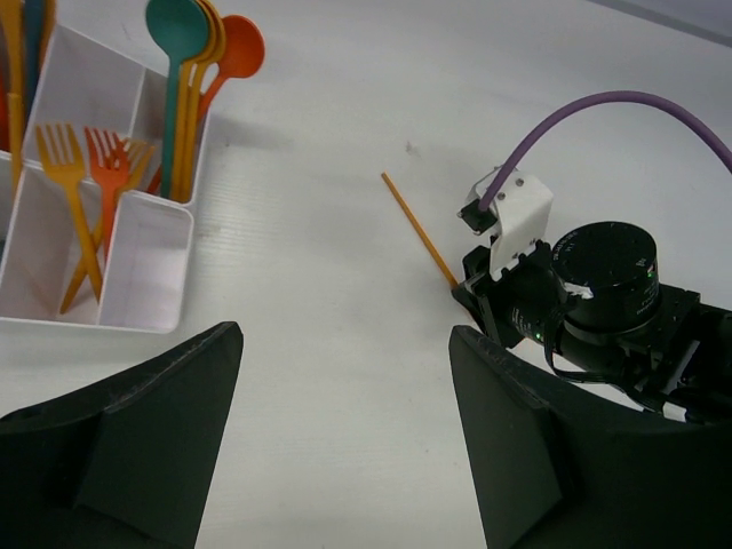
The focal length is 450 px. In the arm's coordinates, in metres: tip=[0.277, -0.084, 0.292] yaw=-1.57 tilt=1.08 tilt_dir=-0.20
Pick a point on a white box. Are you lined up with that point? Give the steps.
White box: at (93, 86)
Where the gripper would land, going straight down: (248, 344)
Gap right in the picture: about -0.134 m
Gap up in the picture: about 0.194 m
Picture right, in the arm's axes = (cos(yaw), sin(yaw)) = (cos(-1.57), sin(-1.57)) = (0.001, -1.000)
Picture up, in the arm's axes = (-sin(yaw), cos(yaw)) = (1.000, 0.001)
Move = gap right * picture right + gap up * picture up = -0.134 * (0.001, -1.000) + 0.194 * (1.000, 0.001) = (0.194, 0.134) m
Target = tip + move = (0.277, -0.084) + (0.194, 0.134) = (0.471, 0.050) m
Length of the move = sqrt(0.194^2 + 0.134^2) = 0.236 m
Lined up (within 0.02 m)? 0.236 >= 0.02, so no
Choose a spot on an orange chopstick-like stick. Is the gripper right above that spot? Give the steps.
Orange chopstick-like stick: at (387, 180)
Where the gripper would land, going straight down: (248, 344)
Gap right in the picture: about 0.132 m
Gap up in the picture: about 0.173 m
Picture right, in the arm's axes = (cos(yaw), sin(yaw)) = (cos(-1.57), sin(-1.57)) = (0.001, -1.000)
Picture up, in the arm's axes = (-sin(yaw), cos(yaw)) = (1.000, 0.001)
Move = gap right * picture right + gap up * picture up = 0.132 * (0.001, -1.000) + 0.173 * (1.000, 0.001) = (0.173, -0.132) m
Target = tip + move = (0.277, -0.084) + (0.173, -0.132) = (0.450, -0.216) m
Length of the move = sqrt(0.173^2 + (-0.132)^2) = 0.218 m
Lined up (within 0.02 m)? 0.218 >= 0.02, so no
